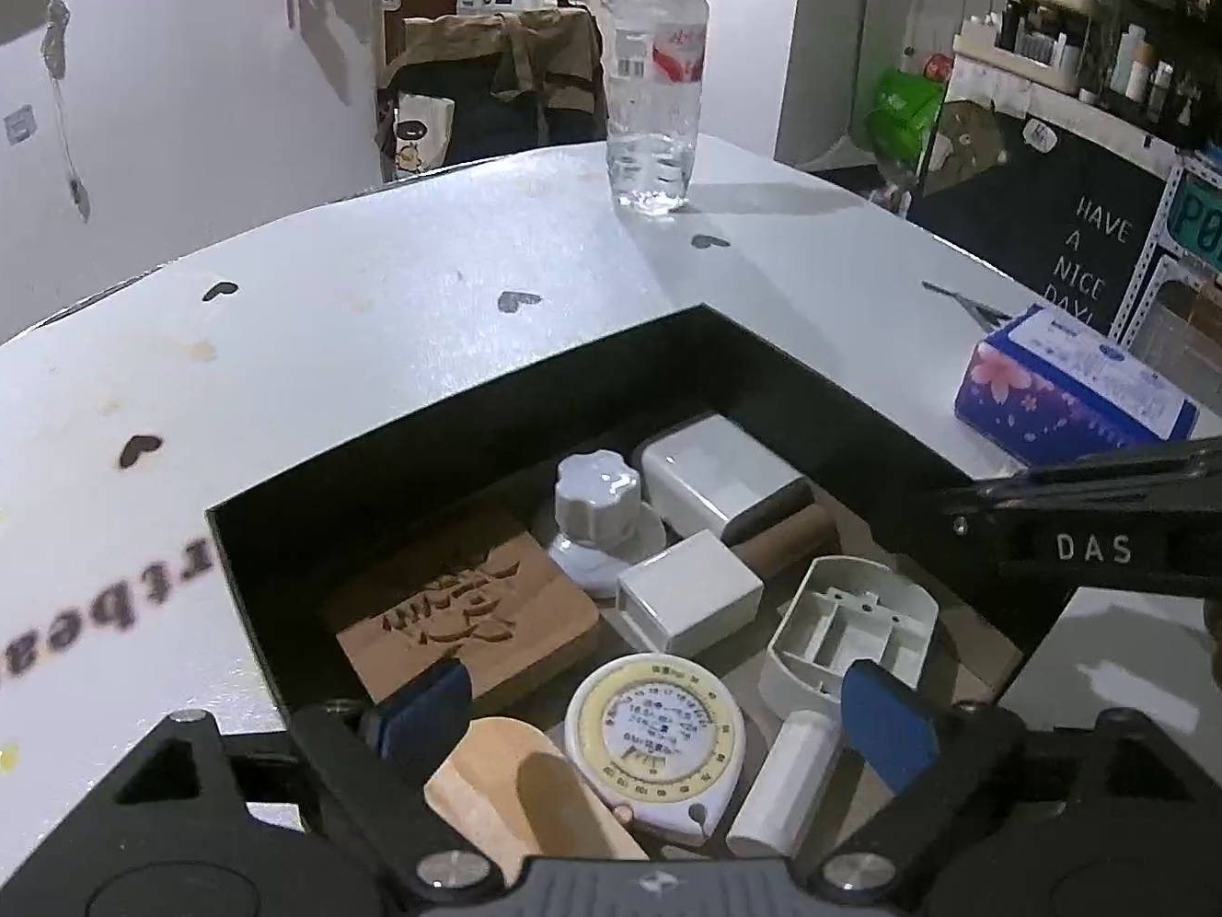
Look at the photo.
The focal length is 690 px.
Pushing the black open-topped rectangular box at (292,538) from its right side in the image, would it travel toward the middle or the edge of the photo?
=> The edge.
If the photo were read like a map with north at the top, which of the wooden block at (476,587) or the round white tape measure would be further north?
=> The wooden block.
